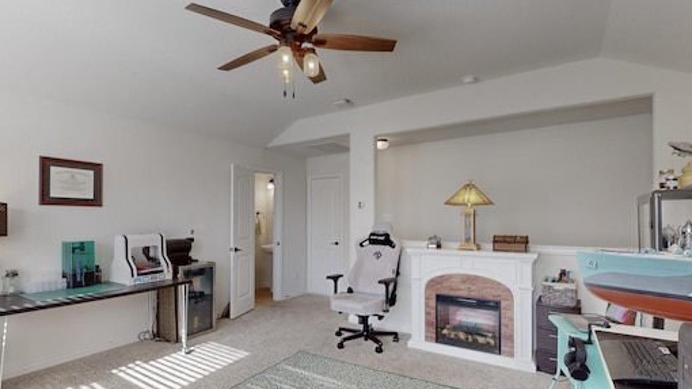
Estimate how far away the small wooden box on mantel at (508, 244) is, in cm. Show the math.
Opposite edges: (491, 243), (529, 244)
True size ≈ 35.3 cm
Size in pixels = √((529 - 491)² + (244 - 243)²) = 38 px
Focal length ≈ 360 px
Depth = focal length · true size / size in pixels = 360 · 35.3 / 38 = 334.4 cm
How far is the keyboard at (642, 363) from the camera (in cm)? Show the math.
Opposite edges: (614, 379), (676, 379)
True size ≈ 22.3 cm
Size in pixels = 676 - 614 = 62 px
Depth = focal length · true size / size in pixels = 360 · 22.3 / 62 = 129.5 cm
